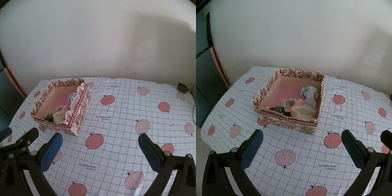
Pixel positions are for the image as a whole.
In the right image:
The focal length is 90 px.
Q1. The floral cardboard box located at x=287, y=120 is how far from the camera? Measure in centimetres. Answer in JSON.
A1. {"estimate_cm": 28.8}

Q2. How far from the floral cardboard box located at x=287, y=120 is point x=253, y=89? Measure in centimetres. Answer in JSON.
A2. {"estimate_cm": 35.9}

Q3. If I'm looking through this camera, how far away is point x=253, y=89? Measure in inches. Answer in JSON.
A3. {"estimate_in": 20.9}

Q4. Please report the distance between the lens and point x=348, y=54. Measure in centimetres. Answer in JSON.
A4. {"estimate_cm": 46.5}

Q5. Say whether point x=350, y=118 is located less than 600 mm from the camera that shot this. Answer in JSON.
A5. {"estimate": true}

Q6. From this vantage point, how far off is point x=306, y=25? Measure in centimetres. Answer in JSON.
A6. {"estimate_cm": 43.8}

